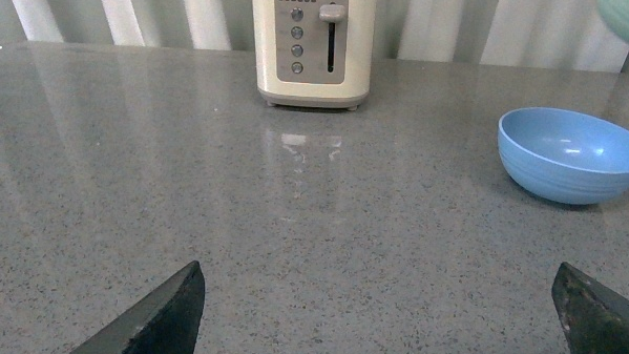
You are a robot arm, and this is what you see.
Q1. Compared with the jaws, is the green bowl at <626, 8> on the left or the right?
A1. Hmm, right.

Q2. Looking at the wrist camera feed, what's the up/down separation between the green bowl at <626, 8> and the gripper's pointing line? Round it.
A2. Offset is 3 centimeters up.

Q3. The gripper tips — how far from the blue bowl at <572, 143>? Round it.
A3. Distance is 41 centimeters.

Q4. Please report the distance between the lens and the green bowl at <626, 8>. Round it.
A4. 28 centimeters, roughly.

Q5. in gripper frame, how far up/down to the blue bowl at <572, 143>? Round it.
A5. Go 11 centimeters down.

